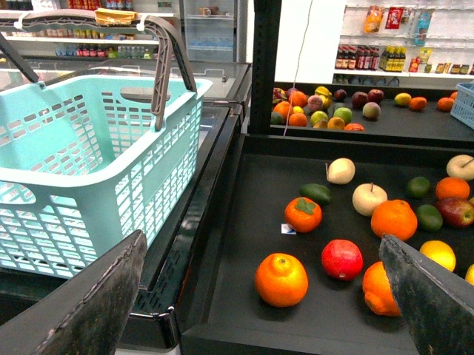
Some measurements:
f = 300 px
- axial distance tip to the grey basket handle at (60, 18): 27.7 cm
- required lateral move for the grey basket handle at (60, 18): left
